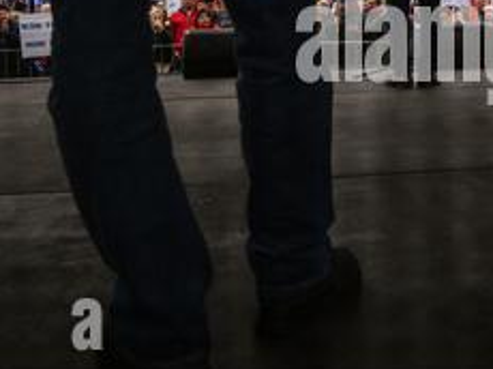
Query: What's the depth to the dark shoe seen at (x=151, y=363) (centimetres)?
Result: Depth: 167.6 centimetres.
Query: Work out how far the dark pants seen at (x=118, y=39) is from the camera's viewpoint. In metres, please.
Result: 1.707 metres.
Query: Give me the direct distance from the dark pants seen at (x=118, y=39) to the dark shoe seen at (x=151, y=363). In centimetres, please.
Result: The distance is about 49.1 centimetres.
